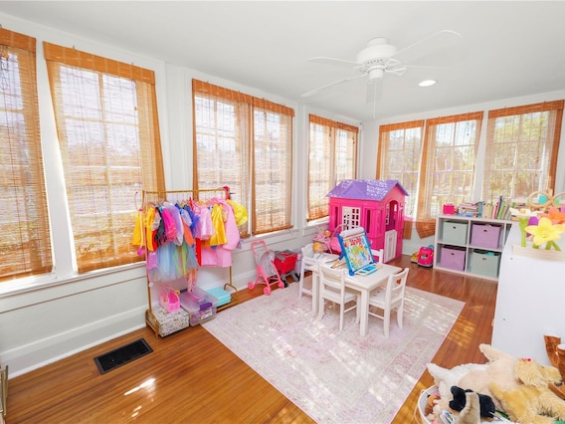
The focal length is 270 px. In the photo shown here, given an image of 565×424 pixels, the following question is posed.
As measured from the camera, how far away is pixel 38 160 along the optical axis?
2.01 metres

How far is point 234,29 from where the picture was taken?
202 centimetres

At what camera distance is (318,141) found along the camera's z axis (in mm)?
4434

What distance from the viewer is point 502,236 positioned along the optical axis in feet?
12.5

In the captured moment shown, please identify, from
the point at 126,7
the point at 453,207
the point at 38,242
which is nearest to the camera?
the point at 126,7

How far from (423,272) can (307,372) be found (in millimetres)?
2853

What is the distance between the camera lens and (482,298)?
3241 millimetres

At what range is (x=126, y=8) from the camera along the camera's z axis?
5.78 feet

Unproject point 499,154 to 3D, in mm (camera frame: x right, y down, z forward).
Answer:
(3128, -822, 3899)

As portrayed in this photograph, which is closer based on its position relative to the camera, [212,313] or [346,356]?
[346,356]

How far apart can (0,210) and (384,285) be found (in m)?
3.17

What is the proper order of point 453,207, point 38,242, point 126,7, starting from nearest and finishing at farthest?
1. point 126,7
2. point 38,242
3. point 453,207

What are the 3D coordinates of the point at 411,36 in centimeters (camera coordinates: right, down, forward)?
(99, -134, 207)

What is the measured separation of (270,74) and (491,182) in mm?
3568

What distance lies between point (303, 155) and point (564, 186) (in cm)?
345

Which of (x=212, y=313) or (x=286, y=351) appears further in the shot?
(x=212, y=313)

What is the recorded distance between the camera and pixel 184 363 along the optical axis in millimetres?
2108

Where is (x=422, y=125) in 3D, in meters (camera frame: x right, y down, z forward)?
(2.36, -1.45, 4.56)

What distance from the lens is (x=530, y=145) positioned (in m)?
3.67

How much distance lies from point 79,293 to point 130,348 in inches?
25.4

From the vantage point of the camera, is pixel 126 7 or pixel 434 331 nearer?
pixel 126 7

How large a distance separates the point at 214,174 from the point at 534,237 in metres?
2.74

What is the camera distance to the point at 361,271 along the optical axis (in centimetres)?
254
